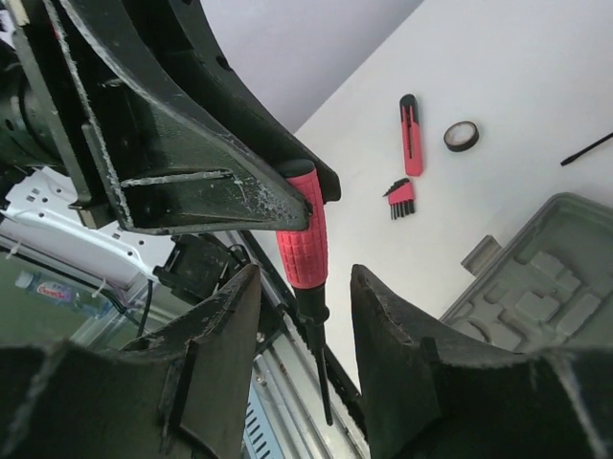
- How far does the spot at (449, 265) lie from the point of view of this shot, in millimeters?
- 413 mm
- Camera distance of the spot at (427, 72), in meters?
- 0.605 m
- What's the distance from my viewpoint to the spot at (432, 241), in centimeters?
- 44.0 cm
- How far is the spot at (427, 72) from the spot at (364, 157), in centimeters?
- 18.0 cm
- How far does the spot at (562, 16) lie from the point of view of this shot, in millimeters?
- 504 mm
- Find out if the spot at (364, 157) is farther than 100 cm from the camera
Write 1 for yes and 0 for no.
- 0
